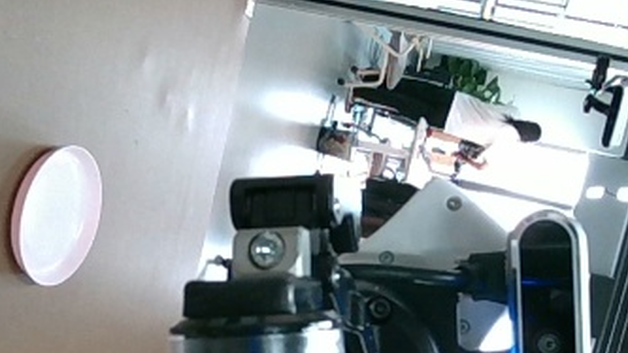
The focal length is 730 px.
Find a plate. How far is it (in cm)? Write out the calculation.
Position in the image: (57, 204)
Endpoints: (56, 150), (56, 284)
Size in the image = 284 - 150 = 134 px
Actual size ≈ 18.7 cm
Distance from the camera = focal length · actual size / size in the image = 730 · 18.7 / 134 = 101.9 cm
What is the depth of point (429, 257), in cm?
37.8
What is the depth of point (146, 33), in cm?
111.9
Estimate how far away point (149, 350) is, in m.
1.445
